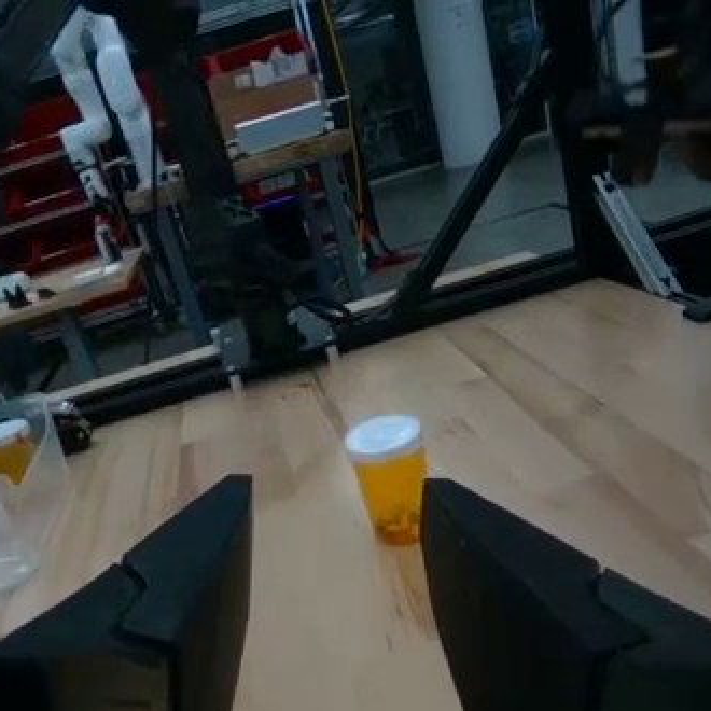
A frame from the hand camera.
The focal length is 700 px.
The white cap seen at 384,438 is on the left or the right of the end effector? Right
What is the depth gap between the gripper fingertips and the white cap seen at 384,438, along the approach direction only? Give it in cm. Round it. Around 27 centimeters
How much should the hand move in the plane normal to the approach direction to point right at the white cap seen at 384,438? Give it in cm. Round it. Right: 4 centimeters, down: 11 centimeters
